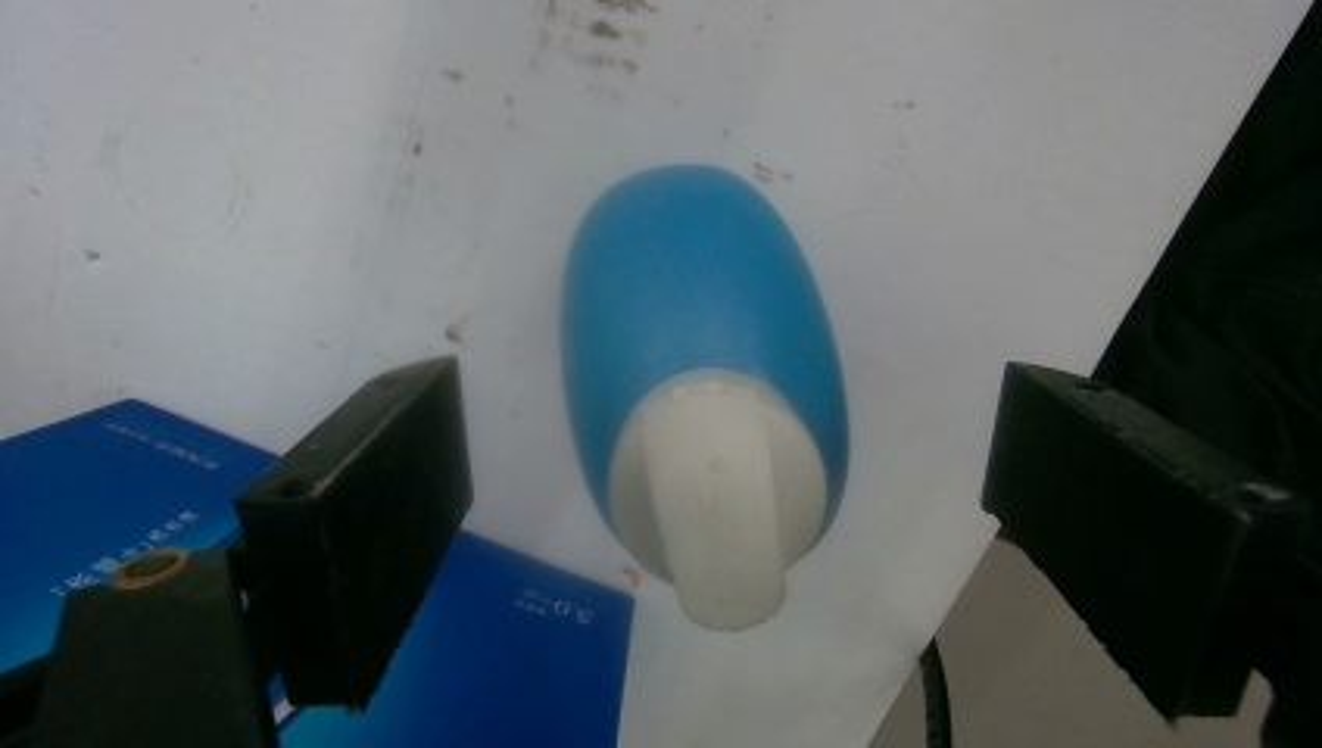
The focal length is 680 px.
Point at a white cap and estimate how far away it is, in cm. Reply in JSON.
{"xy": [718, 500], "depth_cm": 9.2}
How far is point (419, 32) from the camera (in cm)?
25.6
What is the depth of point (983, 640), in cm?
101.5
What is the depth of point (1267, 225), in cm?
37.4
